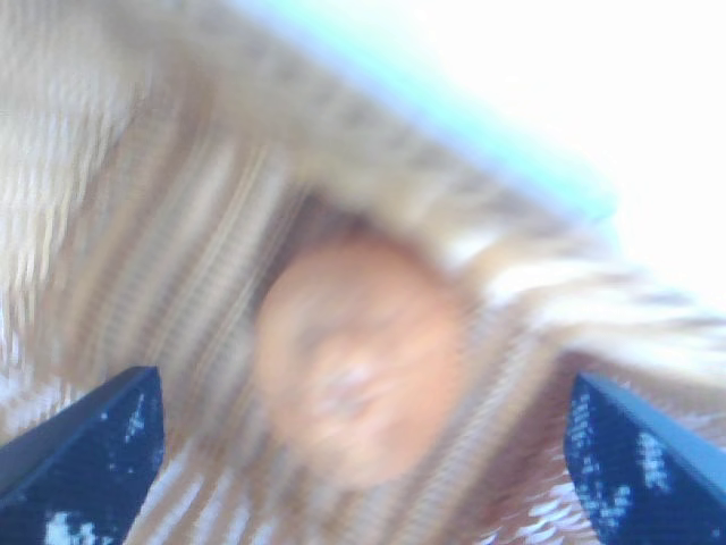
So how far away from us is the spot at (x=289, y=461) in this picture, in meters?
0.186 meters
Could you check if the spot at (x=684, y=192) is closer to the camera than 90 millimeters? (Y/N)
N
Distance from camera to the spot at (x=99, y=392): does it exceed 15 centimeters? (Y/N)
N
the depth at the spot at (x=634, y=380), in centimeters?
17.8 centimeters
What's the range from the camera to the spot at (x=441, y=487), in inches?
7.5 inches
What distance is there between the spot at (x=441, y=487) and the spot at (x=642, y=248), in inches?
3.8 inches
